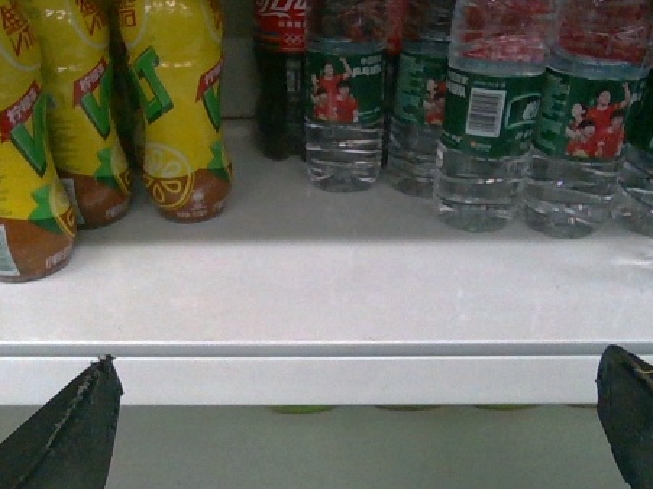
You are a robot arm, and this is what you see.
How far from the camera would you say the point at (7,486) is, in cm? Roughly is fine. 7 cm
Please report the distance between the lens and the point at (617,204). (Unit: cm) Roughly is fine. 44 cm
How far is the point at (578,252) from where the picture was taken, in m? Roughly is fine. 0.41 m
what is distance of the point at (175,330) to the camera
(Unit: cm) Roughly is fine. 33 cm
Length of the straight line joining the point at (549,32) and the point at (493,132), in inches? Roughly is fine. 3 in
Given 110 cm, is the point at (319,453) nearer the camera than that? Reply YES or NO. YES
